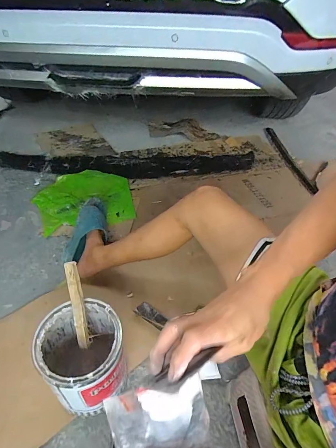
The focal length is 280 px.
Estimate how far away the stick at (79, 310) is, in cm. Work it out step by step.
Endpoints: (70, 262), (85, 348)
Real size: about 17.7 cm
Apparent size = sqrt((85 - 70)^2 + (348 - 262)^2) = 87 px
Depth = focal length * real size / apparent size = 280 * 17.7 / 87 = 57.0 cm
